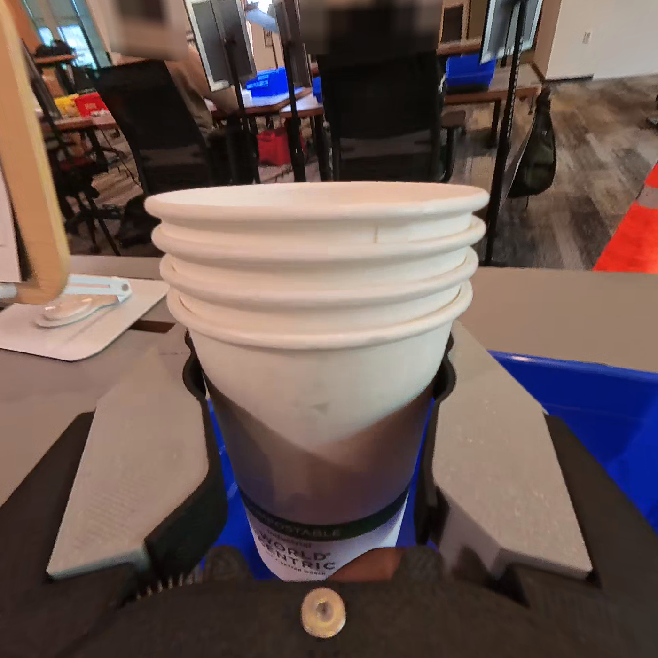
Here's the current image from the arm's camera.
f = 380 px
Q1. Point x=633, y=56: less than 4 m from camera? Answer yes or no.
A1. no

Q2. In terms of depth, which comes first from the camera: point x=135, y=129 or point x=419, y=234?
A2. point x=419, y=234

Q3. How far into the scene is point x=540, y=379, counting from the camera, in meters?
A3. 0.19 m

Q4. I want the one farther from the camera, point x=108, y=251 or point x=25, y=356.
A4. point x=108, y=251

Q5. Tell me the distance between the camera and point x=516, y=23. [meters]
A5. 1.35 m

Q6. Let me check the distance from point x=25, y=356 to point x=633, y=56. [meters]
A6. 7.07 m

Q7. How far off is point x=540, y=379 from point x=135, y=129, in meters?
A7. 2.37 m

